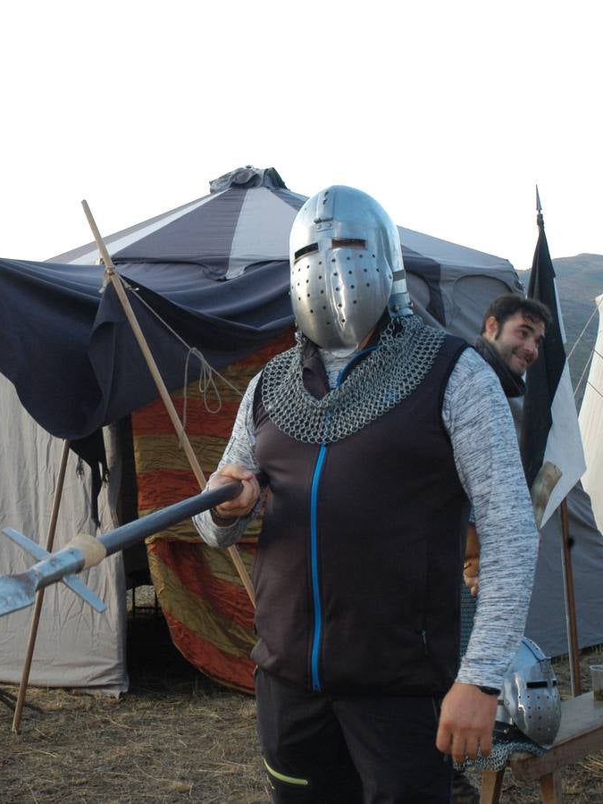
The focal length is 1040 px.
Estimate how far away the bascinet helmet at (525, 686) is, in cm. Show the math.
Edges: (525, 637), (545, 748)
Actual size ≈ 28.5 cm
Size in the image = √((545 - 525)² + (748 - 637)²) = 113 px
Depth = focal length · actual size / size in the image = 1040 · 28.5 / 113 = 262.3 cm
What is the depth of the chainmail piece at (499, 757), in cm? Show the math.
Edges: (453, 765), (546, 747)
Actual size ≈ 24.0 cm
Size in the image = √((546 - 453)² + (765 - 747)²) = 95 px
Depth = focal length · actual size / size in the image = 1040 · 24.0 / 95 = 262.7 cm
